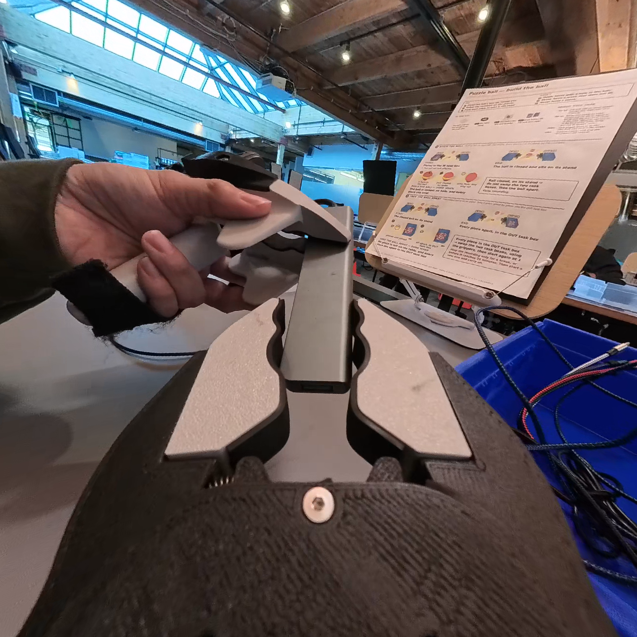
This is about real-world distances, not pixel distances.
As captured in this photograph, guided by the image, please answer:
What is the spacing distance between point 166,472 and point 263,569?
0.030 m

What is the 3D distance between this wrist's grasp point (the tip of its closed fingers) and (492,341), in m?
0.508

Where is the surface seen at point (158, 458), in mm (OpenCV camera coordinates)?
(-37, 32, 61)

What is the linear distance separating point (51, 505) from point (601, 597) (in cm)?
25.7

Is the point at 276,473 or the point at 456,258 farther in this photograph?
the point at 456,258

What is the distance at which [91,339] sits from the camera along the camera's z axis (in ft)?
0.914

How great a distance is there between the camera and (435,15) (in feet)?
9.702

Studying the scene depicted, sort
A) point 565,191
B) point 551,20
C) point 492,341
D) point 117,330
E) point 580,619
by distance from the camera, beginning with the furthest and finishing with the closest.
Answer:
point 551,20, point 492,341, point 565,191, point 117,330, point 580,619

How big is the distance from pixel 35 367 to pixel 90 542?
0.270 m

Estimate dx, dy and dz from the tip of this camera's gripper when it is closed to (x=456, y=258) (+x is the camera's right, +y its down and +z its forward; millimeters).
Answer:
(235, -94, 309)

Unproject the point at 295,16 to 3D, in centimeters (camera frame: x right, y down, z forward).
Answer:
(-35.7, -461.8, 408.1)

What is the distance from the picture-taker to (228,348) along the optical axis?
9.4 centimetres

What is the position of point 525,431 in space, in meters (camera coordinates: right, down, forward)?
(0.164, 0.089, 0.212)

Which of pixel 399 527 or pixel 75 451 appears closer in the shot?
pixel 399 527

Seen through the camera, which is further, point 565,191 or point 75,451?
point 565,191

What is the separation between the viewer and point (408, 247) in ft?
1.669

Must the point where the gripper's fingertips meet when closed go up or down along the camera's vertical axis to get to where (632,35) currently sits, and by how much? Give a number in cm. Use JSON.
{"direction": "up", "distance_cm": 263.8}

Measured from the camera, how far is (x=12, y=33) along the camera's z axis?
171.48 inches

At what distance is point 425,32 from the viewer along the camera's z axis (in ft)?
12.417

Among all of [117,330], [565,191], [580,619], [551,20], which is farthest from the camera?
[551,20]

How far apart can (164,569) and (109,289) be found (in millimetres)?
144

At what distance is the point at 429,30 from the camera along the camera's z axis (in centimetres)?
371.1

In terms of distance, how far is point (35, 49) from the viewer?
4.543 metres

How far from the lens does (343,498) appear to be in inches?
2.01

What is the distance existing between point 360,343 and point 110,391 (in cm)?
22.8

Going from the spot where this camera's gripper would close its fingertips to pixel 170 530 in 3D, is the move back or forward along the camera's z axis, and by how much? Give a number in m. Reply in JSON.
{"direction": "back", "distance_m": 0.098}

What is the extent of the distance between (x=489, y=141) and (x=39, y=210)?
65.4cm
